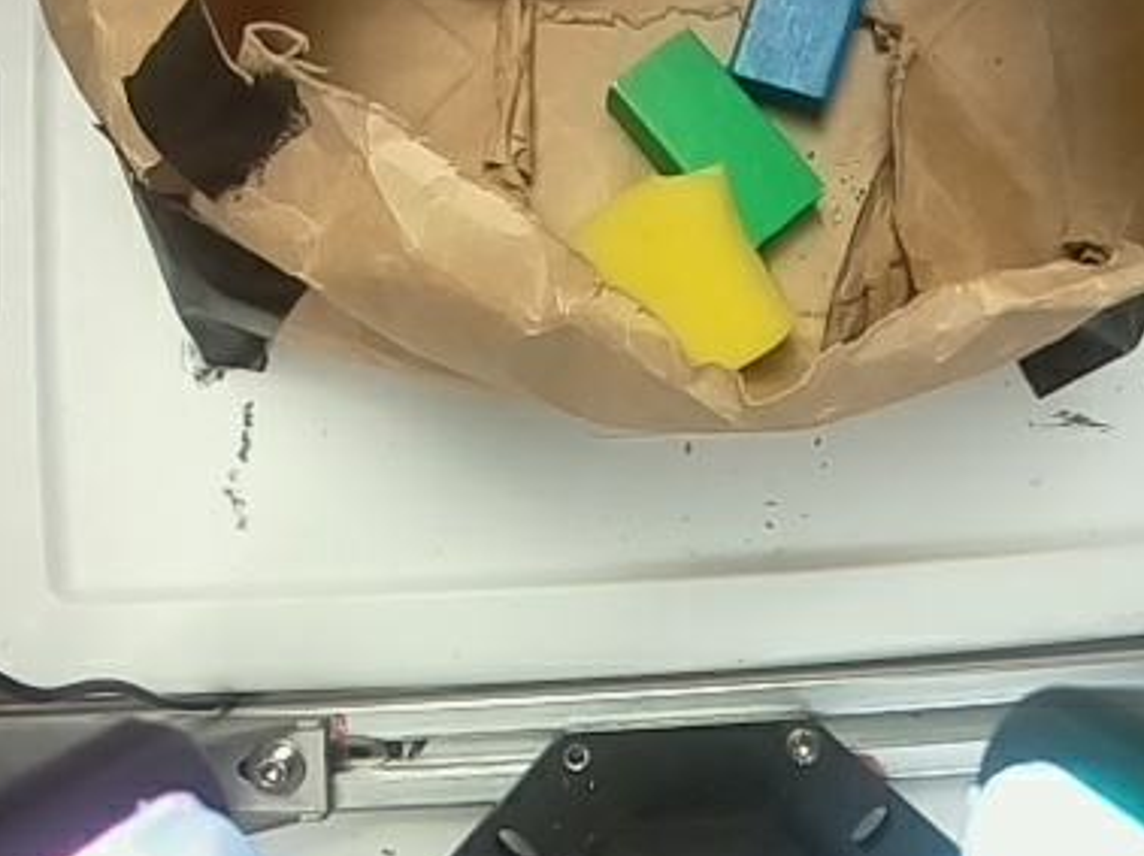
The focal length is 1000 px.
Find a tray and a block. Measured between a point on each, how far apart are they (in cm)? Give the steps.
Tray: at (649, 524), depth ≈ 29.0 cm
Block: at (715, 128), depth ≈ 27.7 cm
Difference across the image ≈ 11.3 cm
Depth difference = 29.0 - 27.7 = 1.3 cm
Straight-line distance = √(difference across the image² + depth difference²) = √(11.3² + 1.3²) = 11.4 cm
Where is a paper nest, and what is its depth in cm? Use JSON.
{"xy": [410, 252], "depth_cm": 17.9}
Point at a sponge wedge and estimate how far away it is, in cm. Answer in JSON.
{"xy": [688, 264], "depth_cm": 25.7}
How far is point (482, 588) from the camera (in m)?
0.289
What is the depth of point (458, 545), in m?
0.290
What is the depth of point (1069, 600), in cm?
28.6
